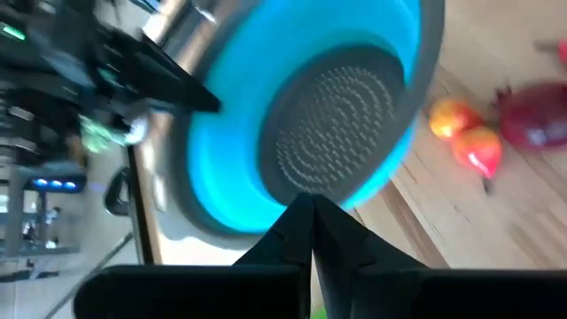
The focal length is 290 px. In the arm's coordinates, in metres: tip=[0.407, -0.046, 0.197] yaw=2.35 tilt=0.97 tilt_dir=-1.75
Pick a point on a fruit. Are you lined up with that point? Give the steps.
Fruit: pixel (454, 118)
Where the gripper would land if it went straight down: (439, 247)
Offset right in the image: about 0.038 m
Offset up in the image: about 0.091 m
Image right, in the arm's axes = (cos(yaw), sin(yaw)) = (cos(2.35), sin(2.35)) = (-0.703, 0.711)
Image up, in the arm's axes = (-sin(yaw), cos(yaw)) = (-0.711, -0.703)
Move = offset right * image right + offset up * image up = 0.038 * (-0.703, 0.711) + 0.091 * (-0.711, -0.703) = (-0.091, -0.037) m
Target = tip + move = (0.407, -0.046) + (-0.091, -0.037) = (0.316, -0.083) m
Distance to move = sqrt((-0.091)^2 + (-0.037)^2) = 0.098 m
Lined up (within 0.02 m)? 0.098 >= 0.02, so no
